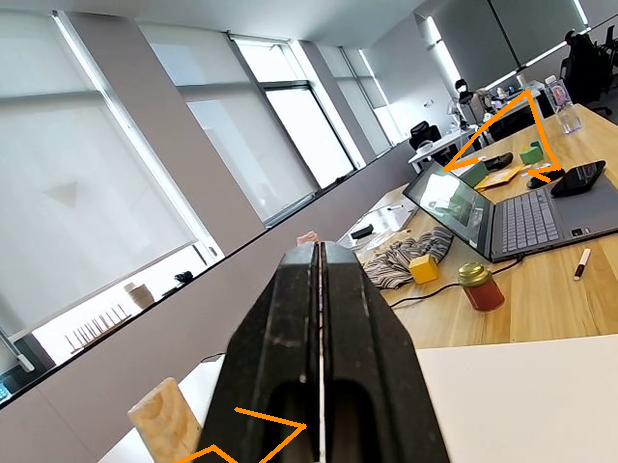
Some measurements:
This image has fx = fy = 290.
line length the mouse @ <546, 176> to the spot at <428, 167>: 32 centimeters
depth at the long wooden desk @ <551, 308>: 44 centimeters
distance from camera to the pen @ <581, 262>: 48 centimeters
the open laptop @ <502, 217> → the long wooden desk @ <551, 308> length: 39 centimeters
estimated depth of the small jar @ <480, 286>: 50 centimeters
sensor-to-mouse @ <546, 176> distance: 82 centimeters
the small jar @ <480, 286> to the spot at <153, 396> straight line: 49 centimeters
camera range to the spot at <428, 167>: 84 centimeters
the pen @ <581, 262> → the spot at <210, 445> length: 62 centimeters
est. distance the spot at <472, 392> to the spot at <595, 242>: 37 centimeters
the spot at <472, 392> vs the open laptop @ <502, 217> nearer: the spot at <472, 392>
